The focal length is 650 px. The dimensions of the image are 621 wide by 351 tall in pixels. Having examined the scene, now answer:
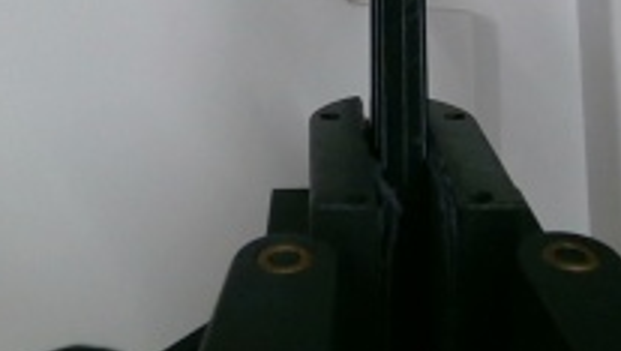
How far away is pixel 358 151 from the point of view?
93 millimetres

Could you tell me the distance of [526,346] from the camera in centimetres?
6.9

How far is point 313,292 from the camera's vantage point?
0.067 m

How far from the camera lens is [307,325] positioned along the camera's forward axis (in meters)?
0.062

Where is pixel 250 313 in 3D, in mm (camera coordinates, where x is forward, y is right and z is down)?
(64, -6, 13)

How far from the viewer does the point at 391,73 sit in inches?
3.63

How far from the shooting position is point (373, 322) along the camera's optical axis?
79 mm

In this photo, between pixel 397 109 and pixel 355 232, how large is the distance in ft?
0.073

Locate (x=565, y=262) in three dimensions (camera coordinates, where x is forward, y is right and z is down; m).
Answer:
(0.071, 0.028, 0.009)

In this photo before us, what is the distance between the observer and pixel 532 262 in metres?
0.069

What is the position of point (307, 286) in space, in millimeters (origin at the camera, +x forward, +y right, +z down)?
(68, 0, 11)

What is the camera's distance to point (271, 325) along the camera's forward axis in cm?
6.2

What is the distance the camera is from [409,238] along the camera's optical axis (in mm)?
89
